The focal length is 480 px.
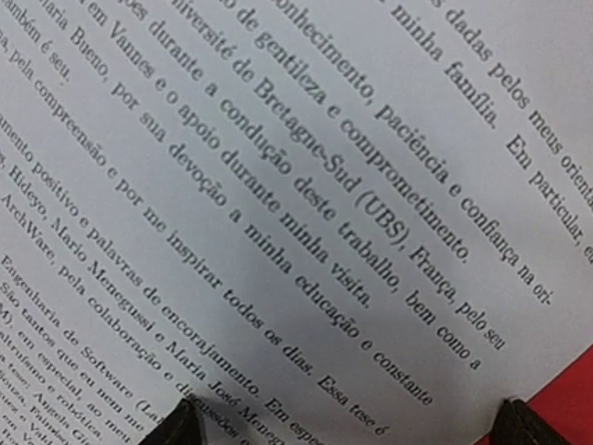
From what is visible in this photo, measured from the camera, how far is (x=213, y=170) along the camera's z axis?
0.085 meters

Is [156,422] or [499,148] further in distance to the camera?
[156,422]

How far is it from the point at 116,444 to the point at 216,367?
0.039 meters

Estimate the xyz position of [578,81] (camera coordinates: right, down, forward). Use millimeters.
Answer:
(53, -26, 75)

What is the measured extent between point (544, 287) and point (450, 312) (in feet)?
0.066

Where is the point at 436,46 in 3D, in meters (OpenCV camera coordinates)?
(0.024, -0.031, 0.076)

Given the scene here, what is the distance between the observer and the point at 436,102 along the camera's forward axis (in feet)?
0.259

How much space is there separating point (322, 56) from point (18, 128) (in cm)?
6.4

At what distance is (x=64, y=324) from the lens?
96 millimetres

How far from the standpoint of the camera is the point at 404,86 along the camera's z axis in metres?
0.079

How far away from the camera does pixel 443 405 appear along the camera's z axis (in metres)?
0.093

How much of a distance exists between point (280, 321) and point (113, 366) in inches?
1.58

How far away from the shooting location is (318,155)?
0.272 ft

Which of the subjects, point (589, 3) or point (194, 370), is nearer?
point (589, 3)

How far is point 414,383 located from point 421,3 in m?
0.074

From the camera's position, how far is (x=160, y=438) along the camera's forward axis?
0.083m

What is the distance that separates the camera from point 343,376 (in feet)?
0.306

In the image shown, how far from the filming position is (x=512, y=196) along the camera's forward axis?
0.267 feet

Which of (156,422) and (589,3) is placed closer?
(589,3)

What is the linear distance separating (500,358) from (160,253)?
71mm

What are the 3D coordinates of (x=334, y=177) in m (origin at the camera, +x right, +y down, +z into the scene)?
(0.007, -0.008, 0.084)
